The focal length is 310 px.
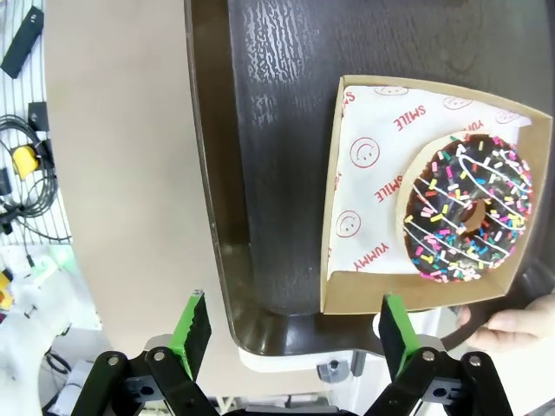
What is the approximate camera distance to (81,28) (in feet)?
1.022

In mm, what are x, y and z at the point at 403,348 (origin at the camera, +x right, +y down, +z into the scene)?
(42, 44, 93)

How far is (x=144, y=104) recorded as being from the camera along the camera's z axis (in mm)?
361

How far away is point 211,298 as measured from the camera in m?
0.473

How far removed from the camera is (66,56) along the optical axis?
32.4cm

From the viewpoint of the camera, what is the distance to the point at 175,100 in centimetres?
36.3

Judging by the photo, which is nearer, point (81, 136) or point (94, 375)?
point (94, 375)

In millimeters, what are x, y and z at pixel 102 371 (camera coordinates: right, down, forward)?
(-57, 50, 82)

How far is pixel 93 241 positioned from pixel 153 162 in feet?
0.551

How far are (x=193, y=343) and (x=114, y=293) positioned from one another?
0.434 m

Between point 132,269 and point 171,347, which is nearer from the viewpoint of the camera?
point 171,347

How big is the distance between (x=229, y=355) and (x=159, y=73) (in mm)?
469

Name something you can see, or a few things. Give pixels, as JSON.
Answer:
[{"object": "sprinkled chocolate donut", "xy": [468, 209]}]

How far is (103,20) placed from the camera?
312mm

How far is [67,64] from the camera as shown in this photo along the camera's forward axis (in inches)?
12.94

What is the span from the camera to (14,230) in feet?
1.823

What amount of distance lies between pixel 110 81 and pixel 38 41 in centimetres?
32.4

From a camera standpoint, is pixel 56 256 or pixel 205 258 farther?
pixel 56 256
